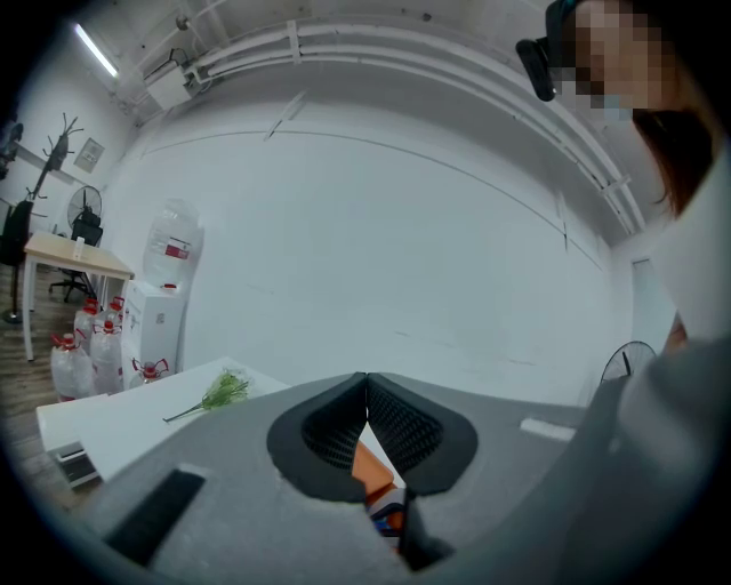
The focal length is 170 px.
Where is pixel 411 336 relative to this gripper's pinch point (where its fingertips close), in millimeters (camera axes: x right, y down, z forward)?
(217, 179, 720)

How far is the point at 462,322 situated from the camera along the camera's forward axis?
846mm

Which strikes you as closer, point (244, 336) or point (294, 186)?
point (244, 336)

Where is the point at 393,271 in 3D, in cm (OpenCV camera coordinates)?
(13.6, -9.4, 86.1)

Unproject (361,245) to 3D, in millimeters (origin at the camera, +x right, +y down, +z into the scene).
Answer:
(-26, -231, 869)

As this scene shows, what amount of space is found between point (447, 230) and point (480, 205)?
34.3cm

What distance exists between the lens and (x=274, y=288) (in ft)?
2.737

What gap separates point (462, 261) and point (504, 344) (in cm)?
56.5

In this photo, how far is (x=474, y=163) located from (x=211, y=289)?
1.927 m

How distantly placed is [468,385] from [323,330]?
2.788ft

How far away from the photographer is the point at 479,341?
838mm

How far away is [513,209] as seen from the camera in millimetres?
935

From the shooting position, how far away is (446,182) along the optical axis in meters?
0.930

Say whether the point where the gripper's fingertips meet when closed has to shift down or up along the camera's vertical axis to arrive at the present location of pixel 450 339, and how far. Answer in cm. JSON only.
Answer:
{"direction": "down", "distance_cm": 20.9}

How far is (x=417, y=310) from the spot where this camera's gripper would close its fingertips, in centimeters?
77.7

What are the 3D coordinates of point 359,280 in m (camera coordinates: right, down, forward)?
(-0.036, -0.047, 0.850)

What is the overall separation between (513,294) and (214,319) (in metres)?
1.792

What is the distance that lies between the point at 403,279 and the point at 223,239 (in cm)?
109.0

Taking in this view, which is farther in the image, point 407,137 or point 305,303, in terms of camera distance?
point 407,137

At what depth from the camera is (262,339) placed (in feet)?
2.643

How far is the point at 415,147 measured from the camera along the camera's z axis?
953 millimetres

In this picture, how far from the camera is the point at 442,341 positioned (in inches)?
32.78

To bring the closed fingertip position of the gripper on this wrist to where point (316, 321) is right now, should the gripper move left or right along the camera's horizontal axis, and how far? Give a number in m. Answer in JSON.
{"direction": "left", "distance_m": 0.252}

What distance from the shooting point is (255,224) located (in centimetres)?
86.6
